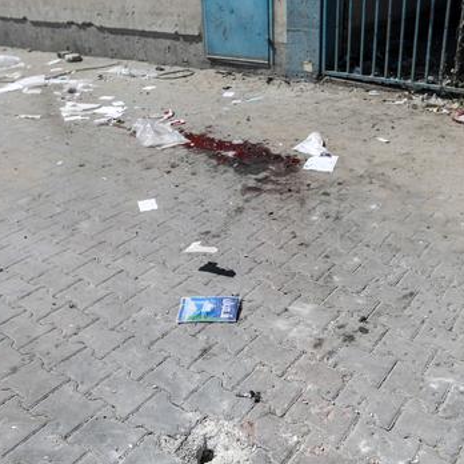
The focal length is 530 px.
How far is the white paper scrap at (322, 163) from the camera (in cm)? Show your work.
Endpoints: (305, 161), (336, 164)
Physical span ≈ 24.5 cm
Span in the image = √((336 − 305)² + (164 − 161)²) = 31 px
Depth = focal length × physical span / span in the image = 530 × 24.5 / 31 = 418.9 cm
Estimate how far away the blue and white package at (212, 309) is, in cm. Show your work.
Endpoints: (178, 310), (241, 309)
Physical span ≈ 29.6 cm
Span in the image = √((241 − 178)² + (310 − 309)²) = 63 px
Depth = focal length × physical span / span in the image = 530 × 29.6 / 63 = 249.0 cm
